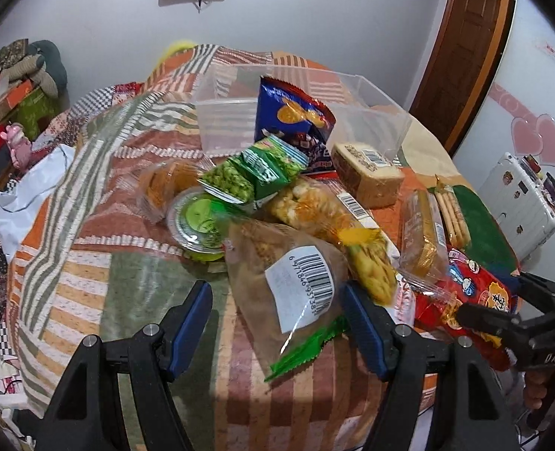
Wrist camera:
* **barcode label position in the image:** (288, 278)
